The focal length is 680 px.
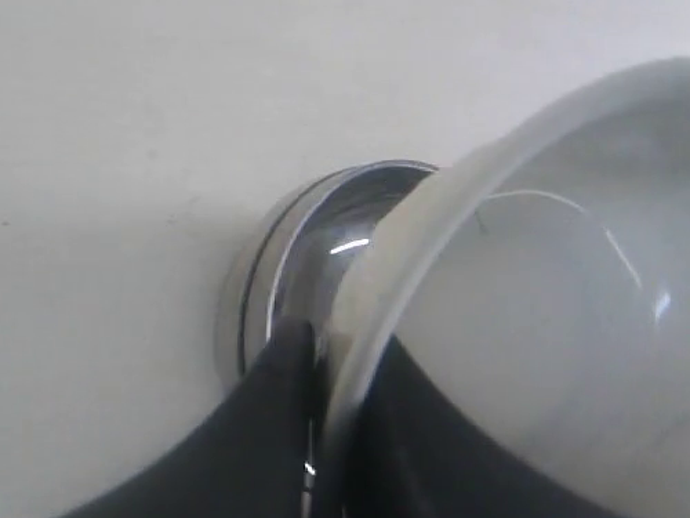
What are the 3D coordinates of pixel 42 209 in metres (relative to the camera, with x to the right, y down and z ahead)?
(-0.123, -0.020, 0.275)

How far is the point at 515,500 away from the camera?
2.60 inches

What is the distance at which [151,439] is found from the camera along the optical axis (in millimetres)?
291

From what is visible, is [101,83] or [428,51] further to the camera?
[428,51]

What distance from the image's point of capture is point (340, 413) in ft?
0.319

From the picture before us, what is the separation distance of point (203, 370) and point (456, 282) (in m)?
0.172

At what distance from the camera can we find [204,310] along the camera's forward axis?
0.309 m

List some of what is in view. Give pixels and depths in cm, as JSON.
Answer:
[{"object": "steel bowls", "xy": [313, 243], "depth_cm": 26.7}, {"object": "white bowl", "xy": [591, 319], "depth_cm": 17.8}]

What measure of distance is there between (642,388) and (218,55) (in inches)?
9.41

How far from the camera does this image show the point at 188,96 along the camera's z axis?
0.313 meters

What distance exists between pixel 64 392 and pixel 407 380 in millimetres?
217

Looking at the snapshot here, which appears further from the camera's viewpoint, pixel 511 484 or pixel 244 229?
pixel 244 229

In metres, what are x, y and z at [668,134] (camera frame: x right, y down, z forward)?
(0.073, -0.028, 0.153)

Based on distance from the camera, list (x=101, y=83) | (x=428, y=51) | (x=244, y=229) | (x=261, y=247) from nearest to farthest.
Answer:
(x=261, y=247), (x=101, y=83), (x=244, y=229), (x=428, y=51)

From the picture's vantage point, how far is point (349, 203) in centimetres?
27.7

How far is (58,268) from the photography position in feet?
0.904

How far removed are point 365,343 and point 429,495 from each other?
42 millimetres

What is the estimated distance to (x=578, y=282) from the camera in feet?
0.573
